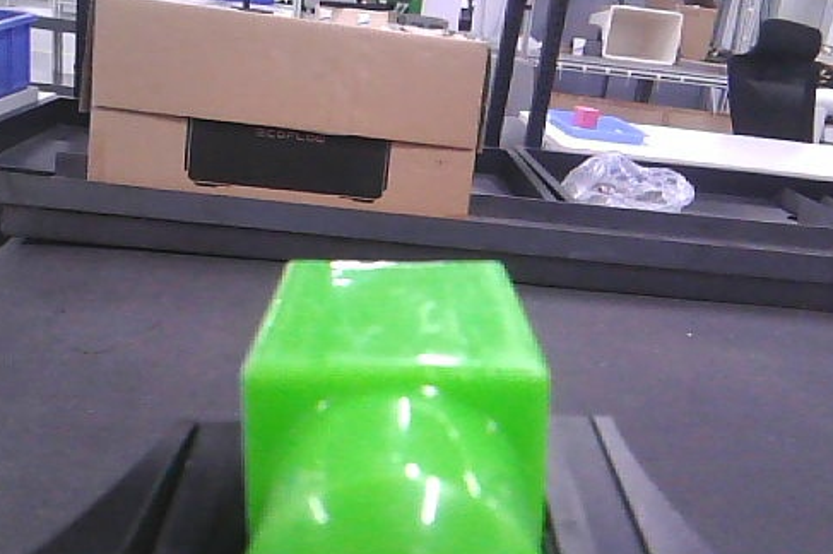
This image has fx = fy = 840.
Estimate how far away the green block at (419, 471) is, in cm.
8.9
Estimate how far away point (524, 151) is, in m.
1.920
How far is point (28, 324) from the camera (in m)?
0.787
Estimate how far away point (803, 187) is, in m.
2.006
